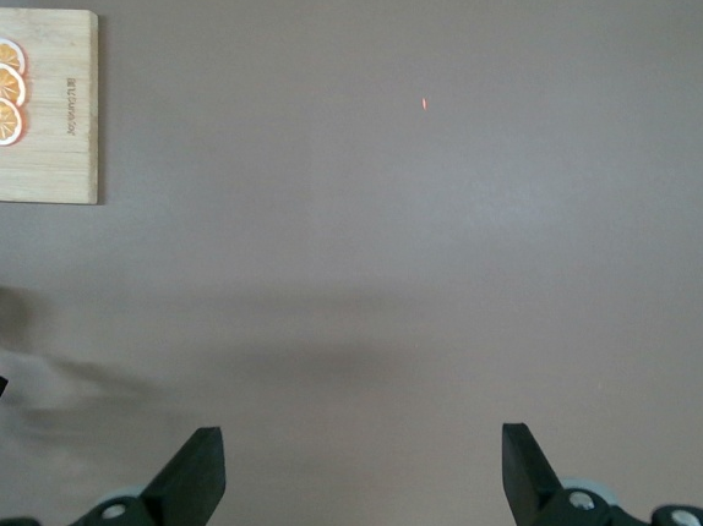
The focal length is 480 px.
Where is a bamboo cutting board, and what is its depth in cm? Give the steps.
Location: (47, 45)
Edge pixels: (48, 10), (48, 201)
Apparent size = 201 − 10 = 191 px
Real size ≈ 23.3 cm
Distance from the camera = focal length × real size ÷ apparent size = 480 × 23.3 ÷ 191 = 58.6 cm
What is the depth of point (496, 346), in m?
0.592
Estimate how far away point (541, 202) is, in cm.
57.9
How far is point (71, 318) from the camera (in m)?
0.617
